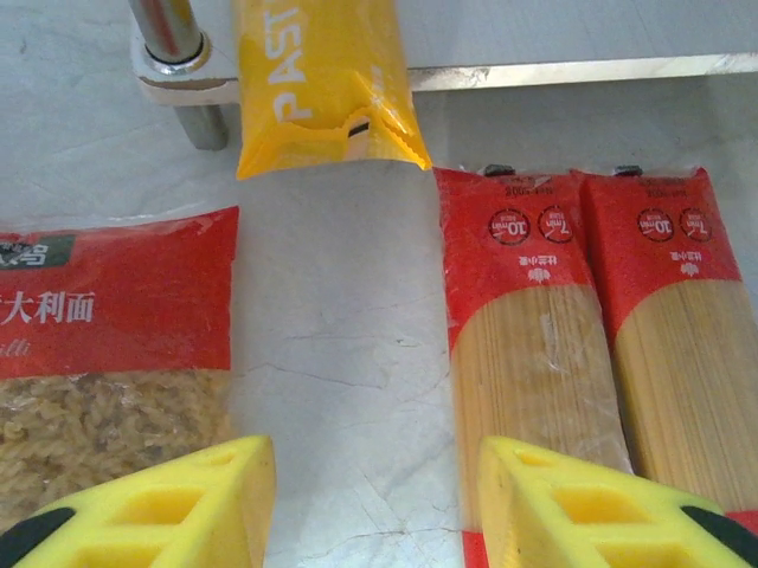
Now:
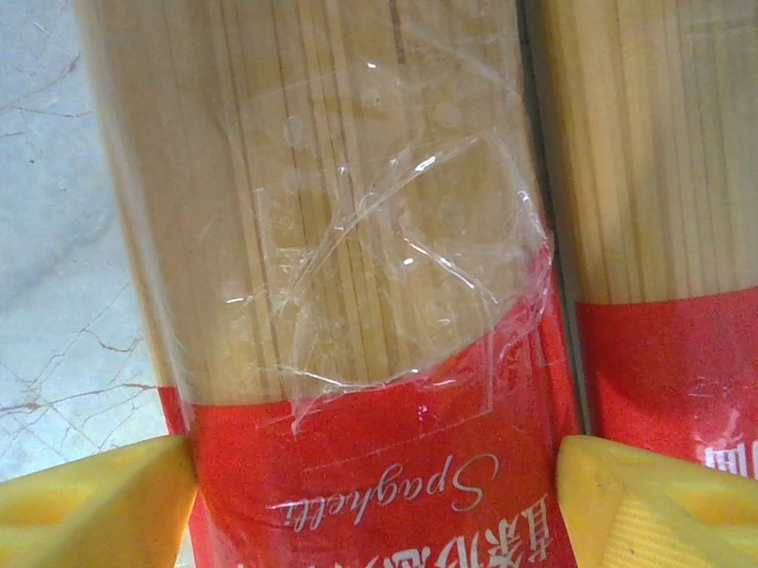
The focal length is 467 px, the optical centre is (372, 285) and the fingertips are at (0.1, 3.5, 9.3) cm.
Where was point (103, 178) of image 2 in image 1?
[442, 431]
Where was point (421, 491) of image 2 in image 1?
out of view
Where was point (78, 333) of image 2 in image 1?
[424, 499]
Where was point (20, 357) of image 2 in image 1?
[400, 508]
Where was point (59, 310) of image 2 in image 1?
[418, 488]
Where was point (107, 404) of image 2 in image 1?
[432, 536]
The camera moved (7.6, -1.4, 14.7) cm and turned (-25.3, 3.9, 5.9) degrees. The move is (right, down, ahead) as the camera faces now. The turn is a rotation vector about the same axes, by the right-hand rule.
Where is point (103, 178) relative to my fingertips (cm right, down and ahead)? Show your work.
Match in image 1: (442, 431)
Lens distortion: small
With the camera's turn undone = (442, 431) rotated by (25.3, -3.9, -5.9) degrees = (411, 214)
Parallax in x = 411 - 103 = 308 px
Pixels from centre = 411 - 372 = 39 px
Depth = (focal length · move right - pixels from centre · move ahead) / parallax = (467 · 7.6 - 39 · 14.7) / 308 = (3549.2 - 573.3) / 308 = 2975.9 / 308 = 9.7 cm
Right of the camera = (x - centre x) · depth / focal length = (103 - 372) · 9.7 / 467 = -5.6 cm
Down from the camera = (y - centre y) · depth / focal length = (178 - 285) · 9.7 / 467 = -2.2 cm
Offset = (right, down, depth) - fingertips = (-5.6, -2.2, 9.7) - (0.1, 3.5, 9.3) = (-5.7, -5.7, 0.4) cm
Would the fingertips close on that exact spot? no
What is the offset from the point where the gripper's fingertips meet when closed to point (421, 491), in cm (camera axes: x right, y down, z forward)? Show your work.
Match in image 1: out of view, so can't triangulate
Depth by eye ≈ 7.9 cm
Right of the camera = (x - centre x) · depth / focal length = (421 - 372) · 7.9 / 467 = 0.8 cm
Down from the camera = (y - centre y) · depth / focal length = (491 - 285) · 7.9 / 467 = 3.5 cm
Offset = (right, down, depth) - fingertips = (0.8, 3.5, 7.9) - (0.1, 3.5, 9.3) = (0.7, 0.0, -1.4) cm
Would the fingertips close on that exact spot? yes
